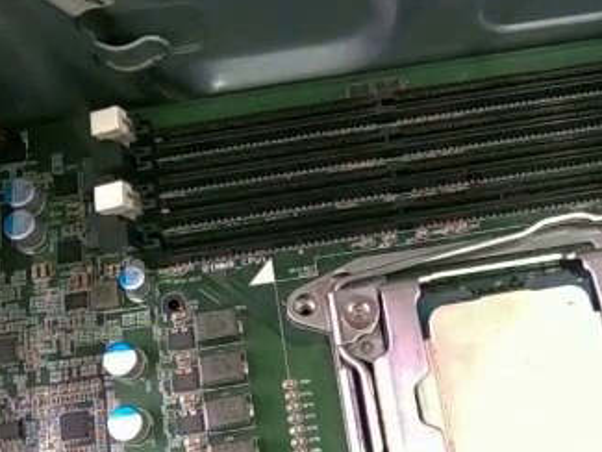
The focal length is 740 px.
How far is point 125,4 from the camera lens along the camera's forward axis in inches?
6.72

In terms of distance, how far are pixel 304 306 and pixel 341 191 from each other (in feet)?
0.101

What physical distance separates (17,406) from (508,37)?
0.158m

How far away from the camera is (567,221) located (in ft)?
0.596

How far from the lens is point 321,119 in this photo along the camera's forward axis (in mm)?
194

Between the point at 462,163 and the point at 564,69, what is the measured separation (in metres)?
0.039

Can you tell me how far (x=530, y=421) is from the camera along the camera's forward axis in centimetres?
16.1

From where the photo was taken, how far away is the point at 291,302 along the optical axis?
179mm

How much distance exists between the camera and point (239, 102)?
201mm

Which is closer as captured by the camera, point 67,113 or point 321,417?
point 321,417

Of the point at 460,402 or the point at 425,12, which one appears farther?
the point at 425,12

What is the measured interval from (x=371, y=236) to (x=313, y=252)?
0.015 meters

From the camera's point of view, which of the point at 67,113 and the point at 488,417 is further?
the point at 67,113

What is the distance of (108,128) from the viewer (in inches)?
7.07

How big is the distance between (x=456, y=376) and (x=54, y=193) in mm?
112

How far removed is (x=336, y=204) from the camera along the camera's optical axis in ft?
0.620

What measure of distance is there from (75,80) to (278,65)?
5.3 cm

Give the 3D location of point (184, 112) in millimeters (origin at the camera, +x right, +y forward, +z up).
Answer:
(-31, 200, 30)

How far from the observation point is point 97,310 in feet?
0.596

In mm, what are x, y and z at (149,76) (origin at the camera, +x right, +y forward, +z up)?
(-39, 194, 39)

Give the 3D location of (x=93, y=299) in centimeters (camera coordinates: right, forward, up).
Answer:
(-5.1, 18.1, -1.8)
